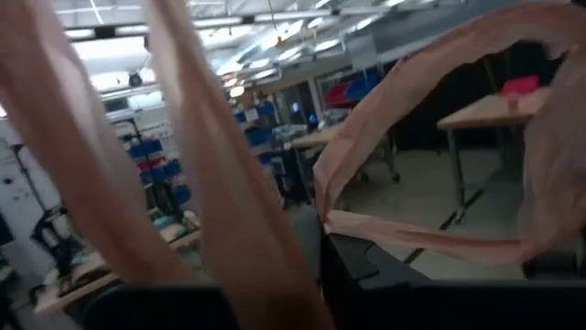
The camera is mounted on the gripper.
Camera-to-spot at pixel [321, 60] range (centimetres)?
Its depth is about 575 cm.

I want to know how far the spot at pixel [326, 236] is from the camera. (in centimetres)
The spot at pixel [326, 236] sits about 9 cm away.

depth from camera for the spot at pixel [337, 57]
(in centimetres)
About 562 cm.

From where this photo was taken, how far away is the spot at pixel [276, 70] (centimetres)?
Its depth is about 604 cm.

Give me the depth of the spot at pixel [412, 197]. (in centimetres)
Around 347 cm.

